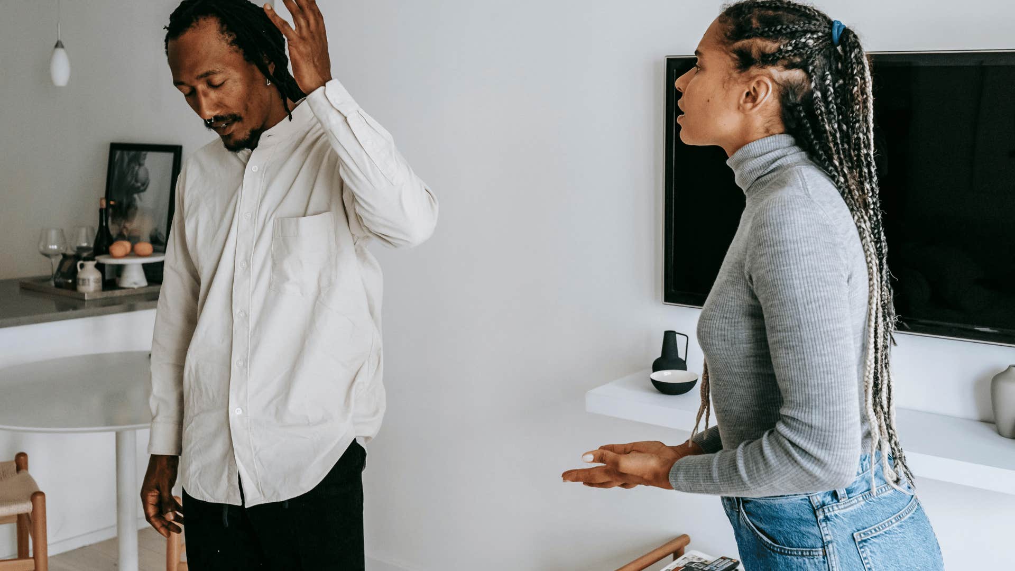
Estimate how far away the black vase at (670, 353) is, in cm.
217.2
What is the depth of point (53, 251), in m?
3.389
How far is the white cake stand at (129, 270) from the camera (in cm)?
341.6
